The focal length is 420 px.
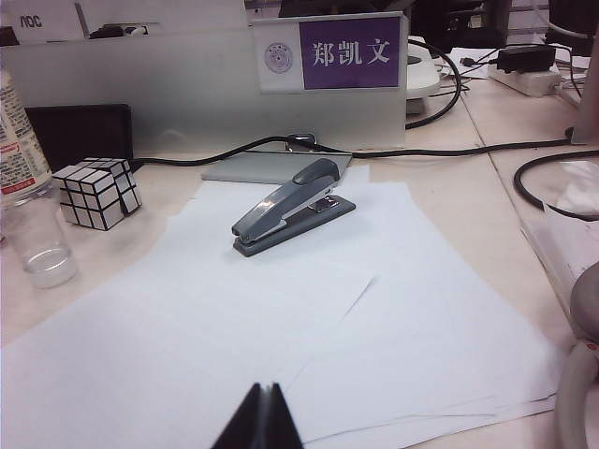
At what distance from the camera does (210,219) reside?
46.2cm

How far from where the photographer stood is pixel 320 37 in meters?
0.517

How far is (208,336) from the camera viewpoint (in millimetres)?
313

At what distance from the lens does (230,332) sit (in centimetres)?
31.4

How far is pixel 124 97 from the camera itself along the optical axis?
0.617m

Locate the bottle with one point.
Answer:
[24, 186]

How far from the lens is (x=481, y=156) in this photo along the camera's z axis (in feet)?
1.769

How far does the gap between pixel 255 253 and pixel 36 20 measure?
0.740m

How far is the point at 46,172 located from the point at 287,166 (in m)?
0.280

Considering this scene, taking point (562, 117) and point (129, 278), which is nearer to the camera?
point (129, 278)

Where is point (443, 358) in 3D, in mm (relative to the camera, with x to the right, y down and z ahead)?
(90, 88, 277)

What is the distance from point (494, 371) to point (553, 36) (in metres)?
0.727

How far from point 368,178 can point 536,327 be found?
0.878 ft

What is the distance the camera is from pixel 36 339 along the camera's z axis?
327mm

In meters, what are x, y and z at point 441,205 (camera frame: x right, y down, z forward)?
(0.142, -0.019, 0.444)

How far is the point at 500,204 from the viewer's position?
1.429 feet

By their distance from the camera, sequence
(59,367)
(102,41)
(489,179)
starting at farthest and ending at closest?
1. (102,41)
2. (489,179)
3. (59,367)

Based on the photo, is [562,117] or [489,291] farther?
[562,117]

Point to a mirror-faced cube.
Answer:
[96, 192]

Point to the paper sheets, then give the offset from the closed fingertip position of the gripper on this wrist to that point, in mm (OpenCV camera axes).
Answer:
[280,336], offset (-9, 44, 210)
